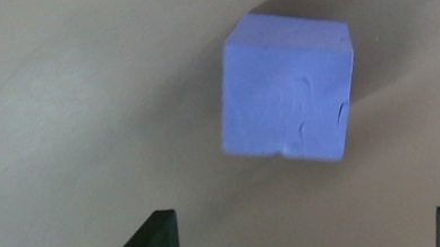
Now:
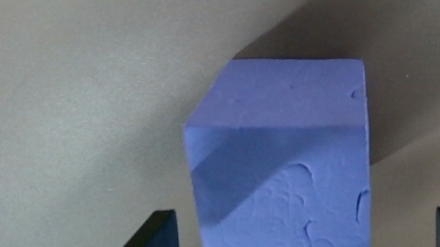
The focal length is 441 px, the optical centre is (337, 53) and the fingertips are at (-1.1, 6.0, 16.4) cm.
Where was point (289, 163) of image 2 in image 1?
[297, 76]
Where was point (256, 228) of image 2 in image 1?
[265, 125]
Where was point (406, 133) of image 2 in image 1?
[375, 81]
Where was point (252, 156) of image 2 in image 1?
[270, 70]
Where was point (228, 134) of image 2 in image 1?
[255, 51]
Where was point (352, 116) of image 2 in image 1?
[343, 48]
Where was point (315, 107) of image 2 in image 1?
[317, 42]
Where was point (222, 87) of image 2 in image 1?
[245, 27]
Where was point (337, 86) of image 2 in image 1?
[329, 34]
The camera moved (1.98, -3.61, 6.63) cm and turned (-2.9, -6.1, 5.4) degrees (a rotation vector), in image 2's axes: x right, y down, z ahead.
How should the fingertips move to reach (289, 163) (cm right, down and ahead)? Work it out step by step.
Match in image 1: (297, 76)
Lens distortion: small
Corrected for the turn = (297, 76) rotated by (2.9, 6.1, -5.4) degrees = (345, 55)
Disparity in y = 55 - 163 = -108 px
Pixels from centre = 55 - 53 = 2 px
Depth = (focal length · move down - pixels from centre · move ahead) / disparity = (441 · (-3.61) - 2 · 6.63) / (-108) = (-1592.01 - 13.26) / (-108) = -1605.27 / (-108) = 14.9 cm
Right of the camera = (x - centre x) · depth / focal length = (289 - 337) · 14.9 / 441 = -1.6 cm
Down from the camera = (y - centre y) · depth / focal length = (163 - 53) · 14.9 / 441 = 3.7 cm
Offset = (right, down, depth) - fingertips = (-1.6, 3.7, 14.9) - (-1.1, 6.0, 16.4) = (-0.5, -2.3, -1.5) cm
Would closing now pinch that exact spot? no
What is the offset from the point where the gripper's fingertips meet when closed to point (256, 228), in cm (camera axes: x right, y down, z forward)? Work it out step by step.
Match in image 1: (265, 125)
Lens distortion: small
Corrected for the turn = (265, 125) rotated by (2.9, 6.1, -5.4) degrees = (319, 106)
Disparity in y = 106 - 228 = -122 px
Pixels from centre = 106 - 53 = 53 px
Depth = (focal length · move down - pixels from centre · move ahead) / disparity = (441 · (-3.61) - 53 · 6.63) / (-122) = (-1592.01 - 351.39) / (-122) = -1943.4 / (-122) = 15.9 cm
Right of the camera = (x - centre x) · depth / focal length = (256 - 337) · 15.9 / 441 = -2.9 cm
Down from the camera = (y - centre y) · depth / focal length = (228 - 53) · 15.9 / 441 = 6.3 cm
Offset = (right, down, depth) - fingertips = (-2.9, 6.3, 15.9) - (-1.1, 6.0, 16.4) = (-1.8, 0.3, -0.5) cm
Would closing now pinch that exact spot? yes
